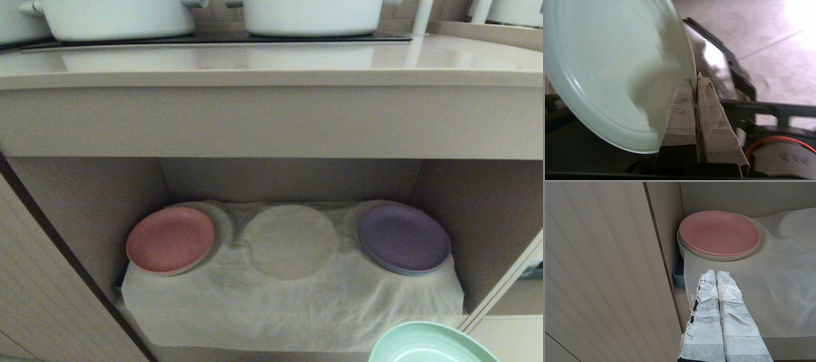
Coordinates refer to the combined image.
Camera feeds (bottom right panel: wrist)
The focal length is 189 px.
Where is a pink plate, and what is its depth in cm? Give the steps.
Position in the image: (719, 232)
Edges: (678, 230), (760, 241)
Size in pixels = √((760 − 678)² + (241 − 230)²) = 83 px
Actual size ≈ 19.3 cm
Distance = focal length × actual size / size in pixels = 189 × 19.3 / 83 = 43.9 cm
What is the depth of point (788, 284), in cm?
40.9
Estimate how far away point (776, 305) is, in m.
0.436
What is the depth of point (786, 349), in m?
0.606
